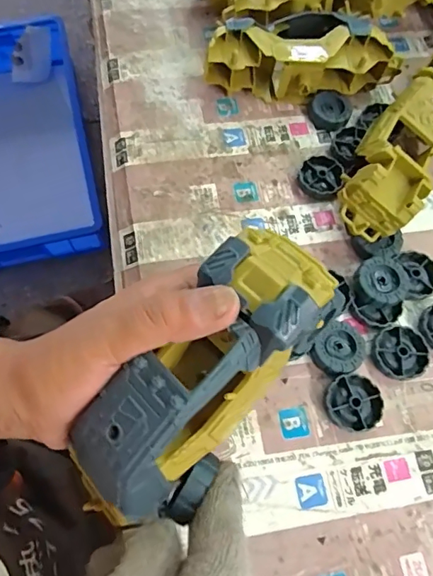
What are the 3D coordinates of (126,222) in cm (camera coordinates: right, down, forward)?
(-7.7, -5.6, 40.1)

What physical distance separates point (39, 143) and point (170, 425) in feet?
4.012

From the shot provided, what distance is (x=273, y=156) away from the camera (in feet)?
1.409

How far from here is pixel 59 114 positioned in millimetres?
1252

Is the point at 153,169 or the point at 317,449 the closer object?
the point at 317,449

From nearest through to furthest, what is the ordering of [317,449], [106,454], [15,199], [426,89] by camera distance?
[106,454] < [317,449] < [426,89] < [15,199]

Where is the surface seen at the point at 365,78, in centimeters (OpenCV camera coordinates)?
(13.9, -19.6, 43.8)

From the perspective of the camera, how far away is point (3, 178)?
1.245 meters

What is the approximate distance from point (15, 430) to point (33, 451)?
4.80 inches

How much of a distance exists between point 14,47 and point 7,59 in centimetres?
4.8

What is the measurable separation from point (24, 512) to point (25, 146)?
3.762ft

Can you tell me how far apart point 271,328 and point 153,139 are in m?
0.270

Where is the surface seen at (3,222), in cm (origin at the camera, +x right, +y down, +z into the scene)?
(-57.9, -17.7, 126.1)

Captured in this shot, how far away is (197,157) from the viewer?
1.392ft

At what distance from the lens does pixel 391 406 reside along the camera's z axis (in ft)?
1.187

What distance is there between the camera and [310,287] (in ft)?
0.746

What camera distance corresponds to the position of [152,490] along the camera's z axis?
0.229 meters

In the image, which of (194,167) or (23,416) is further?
(194,167)

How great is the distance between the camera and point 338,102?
1.454ft

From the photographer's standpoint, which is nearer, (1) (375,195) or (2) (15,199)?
(1) (375,195)

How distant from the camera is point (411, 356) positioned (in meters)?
0.368

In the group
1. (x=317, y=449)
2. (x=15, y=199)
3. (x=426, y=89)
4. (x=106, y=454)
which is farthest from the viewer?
(x=15, y=199)

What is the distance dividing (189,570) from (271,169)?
1.024 ft
